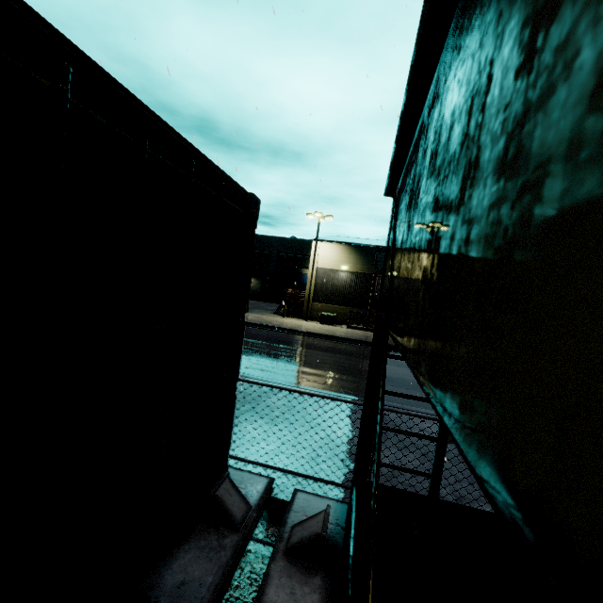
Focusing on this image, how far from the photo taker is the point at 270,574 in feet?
6.61

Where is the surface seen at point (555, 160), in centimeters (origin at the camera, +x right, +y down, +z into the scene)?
(23, -13, 27)

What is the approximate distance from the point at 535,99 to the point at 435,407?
46 cm

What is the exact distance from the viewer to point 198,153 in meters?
1.80

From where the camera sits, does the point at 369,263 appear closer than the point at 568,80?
No

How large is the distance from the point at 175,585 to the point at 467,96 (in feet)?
9.02

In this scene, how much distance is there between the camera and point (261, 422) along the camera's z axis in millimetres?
7125

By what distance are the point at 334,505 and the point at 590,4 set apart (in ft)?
10.6

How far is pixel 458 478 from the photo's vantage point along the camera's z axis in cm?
590

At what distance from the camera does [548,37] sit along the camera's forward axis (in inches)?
12.6

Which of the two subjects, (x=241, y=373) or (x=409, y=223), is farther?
(x=241, y=373)

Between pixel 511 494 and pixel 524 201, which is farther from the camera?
pixel 524 201

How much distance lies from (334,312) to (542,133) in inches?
1163

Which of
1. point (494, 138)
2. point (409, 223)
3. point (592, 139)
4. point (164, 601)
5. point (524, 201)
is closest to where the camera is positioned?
point (592, 139)

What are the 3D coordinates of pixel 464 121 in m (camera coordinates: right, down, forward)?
(0.34, -0.37, 0.63)

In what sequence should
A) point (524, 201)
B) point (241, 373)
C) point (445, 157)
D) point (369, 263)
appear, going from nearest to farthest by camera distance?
1. point (524, 201)
2. point (445, 157)
3. point (241, 373)
4. point (369, 263)

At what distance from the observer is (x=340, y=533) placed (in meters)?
2.42

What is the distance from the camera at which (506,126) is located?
40cm

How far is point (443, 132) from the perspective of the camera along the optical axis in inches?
32.9

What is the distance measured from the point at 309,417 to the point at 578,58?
810 centimetres

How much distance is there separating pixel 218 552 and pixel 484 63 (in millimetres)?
2853

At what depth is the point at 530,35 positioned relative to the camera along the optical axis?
364 mm

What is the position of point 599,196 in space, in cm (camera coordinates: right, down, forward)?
(21, -7, 21)
